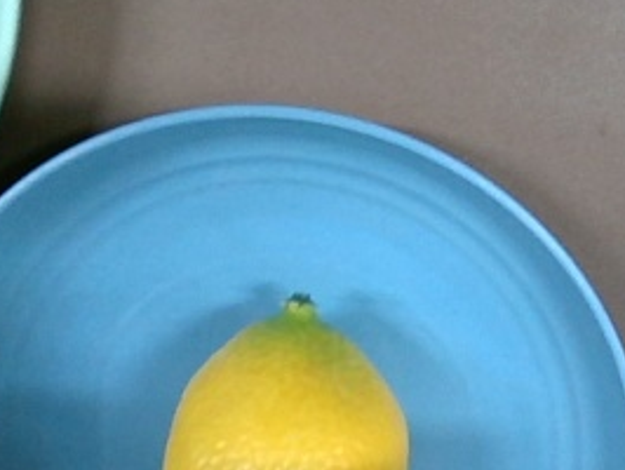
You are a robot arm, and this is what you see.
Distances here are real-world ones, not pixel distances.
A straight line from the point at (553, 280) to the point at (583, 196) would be one inch long.
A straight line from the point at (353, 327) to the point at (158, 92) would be three inches long.
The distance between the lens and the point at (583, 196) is nine inches.
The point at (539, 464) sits nine inches from the camera.
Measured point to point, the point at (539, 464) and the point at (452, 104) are four inches apart.
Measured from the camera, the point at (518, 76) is nine inches away.
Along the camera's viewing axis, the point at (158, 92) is ten inches out.
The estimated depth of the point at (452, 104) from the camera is nine inches.
